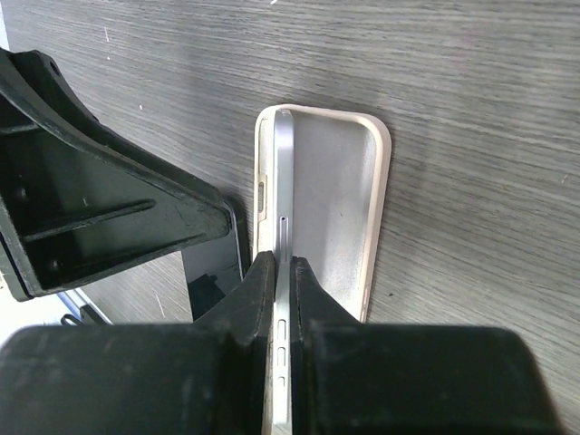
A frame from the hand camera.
The photo places the spot at pixel 530,67 at a depth of 120 millimeters.
From where the picture was taken, the spot at pixel 384,90 is about 154 millimeters away.
The z-distance from the camera to the spot at pixel 4,174 is 128 millimeters.
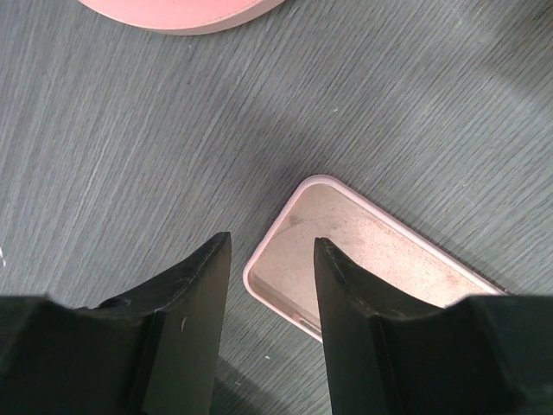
The photo places the spot at pixel 402,191 at a depth of 169 millimeters.
From where the picture was taken, the spot at pixel 329,78 is about 162 millimeters away.
The z-distance from the camera to the spot at pixel 346,92 is 162 millimeters.
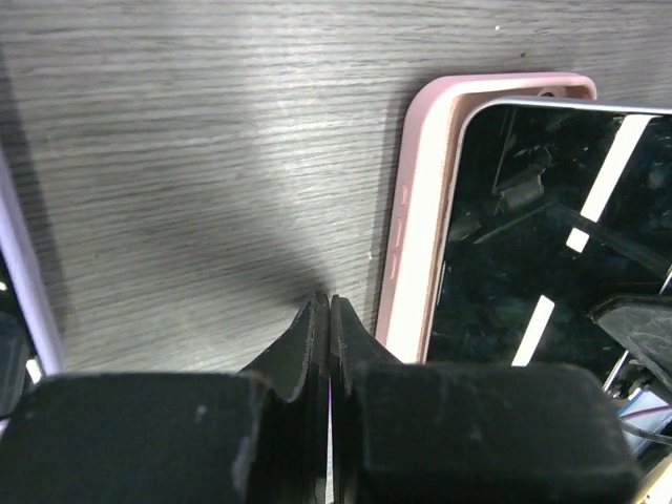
The photo places the spot at pixel 357,140 at a depth of 125 millimeters.
From where the picture was taken, the spot at pixel 252,95 is about 104 millimeters away.
The z-distance from the camera to the spot at pixel 195,193 is 110 millimeters.
